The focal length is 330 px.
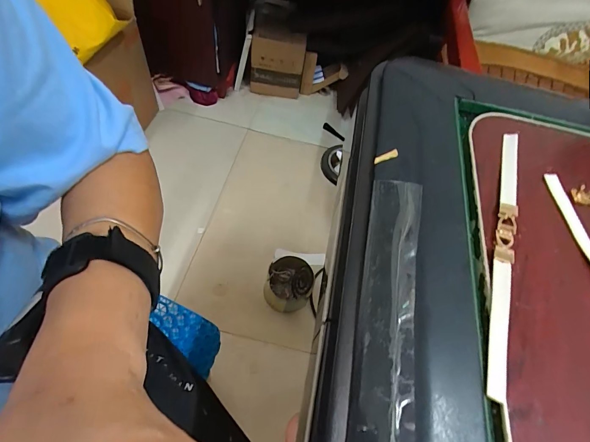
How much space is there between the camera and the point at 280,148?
1.181 m

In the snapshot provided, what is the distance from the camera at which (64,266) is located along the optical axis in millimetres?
182

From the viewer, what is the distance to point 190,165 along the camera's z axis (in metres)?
1.117

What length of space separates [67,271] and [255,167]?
99.9cm

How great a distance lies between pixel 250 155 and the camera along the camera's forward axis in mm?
1143

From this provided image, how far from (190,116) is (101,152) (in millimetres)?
1172

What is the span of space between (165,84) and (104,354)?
4.464 feet

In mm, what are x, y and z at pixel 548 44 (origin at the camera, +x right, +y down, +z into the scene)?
(613, -428, 807)

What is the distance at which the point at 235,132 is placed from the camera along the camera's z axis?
126.4 cm

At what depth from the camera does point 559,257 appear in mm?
226

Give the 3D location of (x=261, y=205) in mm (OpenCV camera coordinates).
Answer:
(-126, -59, 1245)

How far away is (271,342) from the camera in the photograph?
912 millimetres

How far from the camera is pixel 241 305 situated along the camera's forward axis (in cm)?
96.4

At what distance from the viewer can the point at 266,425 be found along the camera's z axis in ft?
2.546

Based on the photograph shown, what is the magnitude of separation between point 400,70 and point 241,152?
0.862 meters

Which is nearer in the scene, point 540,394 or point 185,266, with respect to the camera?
point 540,394

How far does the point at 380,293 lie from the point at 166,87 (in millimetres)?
1362

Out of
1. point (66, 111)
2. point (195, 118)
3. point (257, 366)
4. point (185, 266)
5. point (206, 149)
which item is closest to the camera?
point (66, 111)

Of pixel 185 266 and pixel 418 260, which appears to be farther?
pixel 185 266

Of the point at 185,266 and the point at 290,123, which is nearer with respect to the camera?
the point at 185,266

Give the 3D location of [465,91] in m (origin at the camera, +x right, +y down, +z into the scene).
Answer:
(0.165, -0.126, 0.323)

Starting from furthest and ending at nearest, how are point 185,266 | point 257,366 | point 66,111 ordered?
point 185,266 → point 257,366 → point 66,111

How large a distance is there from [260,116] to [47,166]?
45.66 inches
